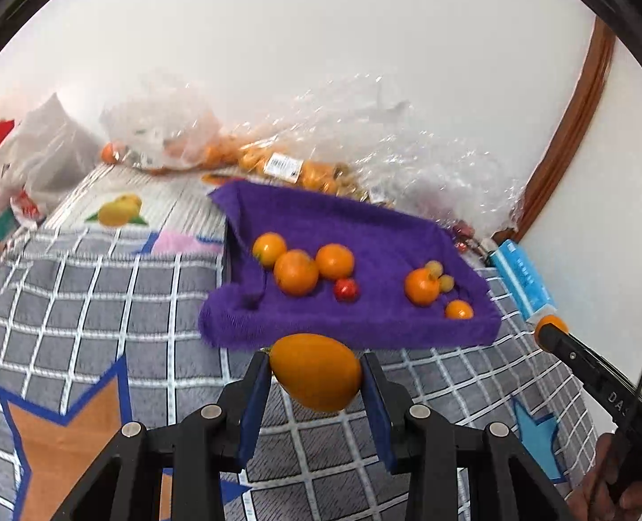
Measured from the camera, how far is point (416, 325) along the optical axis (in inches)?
9.28

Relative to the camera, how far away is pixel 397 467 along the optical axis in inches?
2.22

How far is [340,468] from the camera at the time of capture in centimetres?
14.7

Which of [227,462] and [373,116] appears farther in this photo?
[373,116]

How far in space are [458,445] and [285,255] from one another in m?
0.206

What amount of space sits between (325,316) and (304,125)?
33.6 cm

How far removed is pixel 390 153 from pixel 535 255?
521 millimetres

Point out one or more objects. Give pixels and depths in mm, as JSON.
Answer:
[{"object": "purple towel tray", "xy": [364, 230], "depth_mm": 389}, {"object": "oval orange mango", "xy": [315, 371], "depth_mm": 99}, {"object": "grey checked cloth", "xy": [96, 293], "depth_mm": 180}]

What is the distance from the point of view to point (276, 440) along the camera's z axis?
0.151 metres

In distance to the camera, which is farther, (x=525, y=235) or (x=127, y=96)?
(x=525, y=235)

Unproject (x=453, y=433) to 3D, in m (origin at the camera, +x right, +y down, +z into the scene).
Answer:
(0.037, 0.047, 0.058)

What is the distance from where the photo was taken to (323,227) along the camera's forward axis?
1.184ft

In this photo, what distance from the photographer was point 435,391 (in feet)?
0.735

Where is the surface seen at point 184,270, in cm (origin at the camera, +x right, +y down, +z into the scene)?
(-12.7, 0.7, 23.3)

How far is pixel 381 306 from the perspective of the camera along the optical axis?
0.283 m

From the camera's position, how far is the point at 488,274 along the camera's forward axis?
0.432 m

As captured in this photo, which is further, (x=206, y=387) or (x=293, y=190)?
(x=293, y=190)

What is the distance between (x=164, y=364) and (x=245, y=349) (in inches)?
2.54
